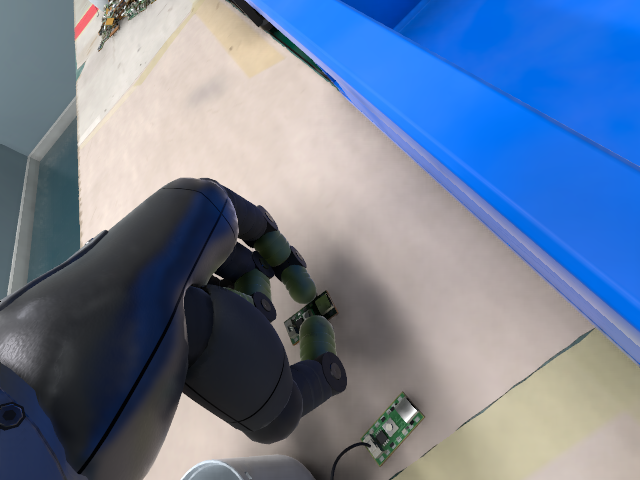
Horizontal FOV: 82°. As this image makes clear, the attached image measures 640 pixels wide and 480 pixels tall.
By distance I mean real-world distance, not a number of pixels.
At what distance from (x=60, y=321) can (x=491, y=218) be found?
8.3 centimetres

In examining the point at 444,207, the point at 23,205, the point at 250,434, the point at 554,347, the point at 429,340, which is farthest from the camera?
the point at 23,205

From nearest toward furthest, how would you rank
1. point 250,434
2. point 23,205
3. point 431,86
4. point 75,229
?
point 431,86
point 250,434
point 75,229
point 23,205

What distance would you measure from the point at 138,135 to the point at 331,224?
0.350m

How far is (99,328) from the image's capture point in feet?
0.233

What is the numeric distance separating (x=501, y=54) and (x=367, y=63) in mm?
148

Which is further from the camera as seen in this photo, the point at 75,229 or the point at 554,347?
the point at 75,229

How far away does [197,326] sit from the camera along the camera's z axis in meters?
0.092

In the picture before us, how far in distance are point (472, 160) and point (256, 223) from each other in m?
0.117

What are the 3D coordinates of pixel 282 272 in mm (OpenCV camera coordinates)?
(-19, 16, 186)

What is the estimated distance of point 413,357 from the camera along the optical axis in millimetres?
168

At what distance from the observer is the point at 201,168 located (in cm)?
34.1

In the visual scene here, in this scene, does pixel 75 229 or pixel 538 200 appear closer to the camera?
pixel 538 200

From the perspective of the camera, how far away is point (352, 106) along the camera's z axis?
0.842 feet

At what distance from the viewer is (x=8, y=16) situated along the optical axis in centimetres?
297.0

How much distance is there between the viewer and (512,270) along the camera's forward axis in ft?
0.520

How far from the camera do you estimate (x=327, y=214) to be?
23.1 centimetres

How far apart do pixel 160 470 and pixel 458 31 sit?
321mm

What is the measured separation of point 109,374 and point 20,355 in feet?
0.047

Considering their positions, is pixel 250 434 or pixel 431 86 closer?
pixel 431 86

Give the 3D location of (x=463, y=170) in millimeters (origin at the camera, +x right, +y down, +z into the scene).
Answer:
(25, -12, 64)

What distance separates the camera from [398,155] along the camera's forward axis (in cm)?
21.7

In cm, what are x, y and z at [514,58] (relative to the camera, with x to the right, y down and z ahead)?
(10.1, -9.4, 19.1)
